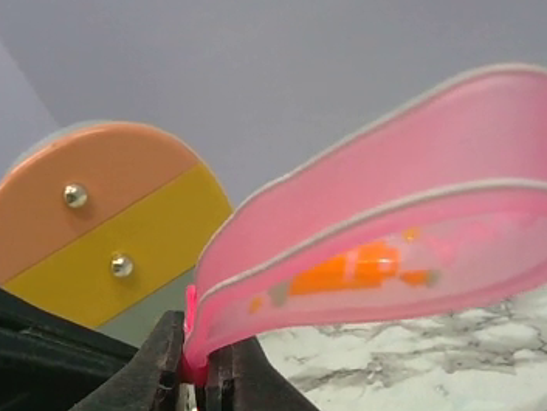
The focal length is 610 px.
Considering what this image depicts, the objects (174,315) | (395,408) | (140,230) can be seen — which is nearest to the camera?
(174,315)

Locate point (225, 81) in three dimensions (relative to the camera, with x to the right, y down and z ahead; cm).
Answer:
(-5.8, -14.7, 73.7)

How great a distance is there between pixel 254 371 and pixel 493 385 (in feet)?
1.163

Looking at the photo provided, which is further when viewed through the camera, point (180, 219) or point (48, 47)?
point (48, 47)

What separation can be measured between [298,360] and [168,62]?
417 mm

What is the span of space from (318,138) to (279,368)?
29.6 centimetres

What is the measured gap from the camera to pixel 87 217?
51.9 cm

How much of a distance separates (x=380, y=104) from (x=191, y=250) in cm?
26.1

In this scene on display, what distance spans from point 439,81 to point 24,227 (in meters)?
0.414

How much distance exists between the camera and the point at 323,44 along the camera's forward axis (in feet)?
2.141

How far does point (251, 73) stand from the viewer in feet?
2.345

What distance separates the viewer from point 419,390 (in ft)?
1.427

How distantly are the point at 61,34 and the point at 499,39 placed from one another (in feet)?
1.813

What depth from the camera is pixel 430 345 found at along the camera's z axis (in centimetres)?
47.3

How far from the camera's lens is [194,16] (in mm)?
706

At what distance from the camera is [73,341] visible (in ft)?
0.470

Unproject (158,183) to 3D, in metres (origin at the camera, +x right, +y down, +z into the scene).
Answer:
(-0.102, -0.019, 0.538)

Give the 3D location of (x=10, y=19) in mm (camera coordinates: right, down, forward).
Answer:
(-369, -260, 846)

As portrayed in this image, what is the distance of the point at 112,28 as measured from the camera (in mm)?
771

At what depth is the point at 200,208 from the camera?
55.6 centimetres

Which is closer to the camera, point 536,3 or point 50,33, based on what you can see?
point 536,3

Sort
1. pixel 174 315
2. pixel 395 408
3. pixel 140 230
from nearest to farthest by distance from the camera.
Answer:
pixel 174 315 < pixel 395 408 < pixel 140 230

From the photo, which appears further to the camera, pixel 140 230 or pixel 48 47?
pixel 48 47
